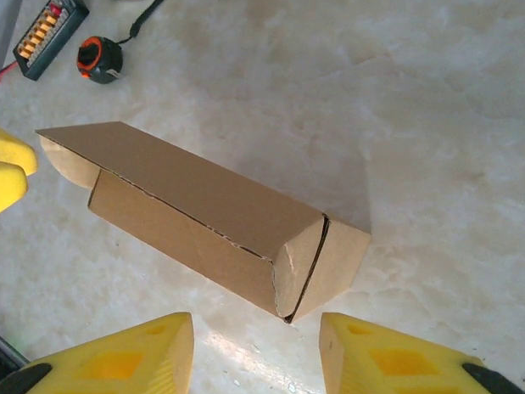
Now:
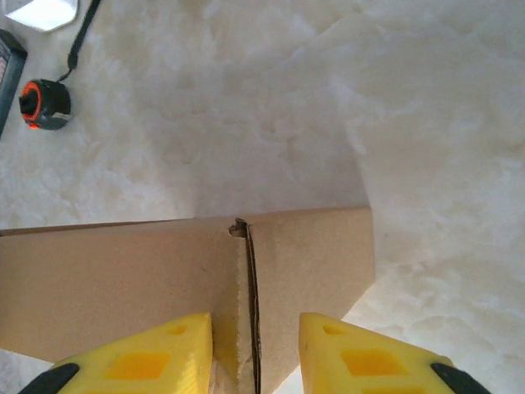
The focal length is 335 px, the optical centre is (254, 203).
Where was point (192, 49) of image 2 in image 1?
[249, 49]
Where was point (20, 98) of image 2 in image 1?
[80, 49]
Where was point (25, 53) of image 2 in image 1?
[87, 11]
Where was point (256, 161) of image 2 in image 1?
[281, 148]
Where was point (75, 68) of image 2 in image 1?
[134, 36]
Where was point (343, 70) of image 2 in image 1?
[366, 95]
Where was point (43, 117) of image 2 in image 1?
[98, 70]
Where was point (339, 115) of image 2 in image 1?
[356, 127]
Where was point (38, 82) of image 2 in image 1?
[101, 39]
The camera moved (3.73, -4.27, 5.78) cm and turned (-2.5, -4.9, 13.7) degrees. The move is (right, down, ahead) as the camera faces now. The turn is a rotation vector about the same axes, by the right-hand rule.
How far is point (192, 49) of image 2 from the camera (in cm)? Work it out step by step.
Match in image 1: (249, 49)
Lens distortion: small
With the camera's turn undone = (249, 49) rotated by (2.5, 4.9, -13.7) degrees = (239, 34)
Shift in x = 239 - 192 = 47 px
Pixels from centre = 239 - 254 = -15 px
Depth = (focal length * move right - pixels from centre * move ahead) / shift = (335 * 3.73 - (-15) * 5.78) / 47 = (1249.55 - (-86.7)) / 47 = 1336.25 / 47 = 28.4 cm
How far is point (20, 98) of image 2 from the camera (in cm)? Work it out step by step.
Match in image 1: (80, 49)
Lens distortion: small
With the camera's turn undone = (80, 49) rotated by (2.5, 4.9, -13.7) degrees = (80, 80)
Shift in x = 80 - 20 = 60 px
Pixels from centre = 80 - 254 = -174 px
Depth = (focal length * move right - pixels from centre * move ahead) / shift = (335 * 3.73 - (-174) * 5.78) / 60 = (1249.55 - (-1005.72)) / 60 = 2255.27 / 60 = 37.6 cm
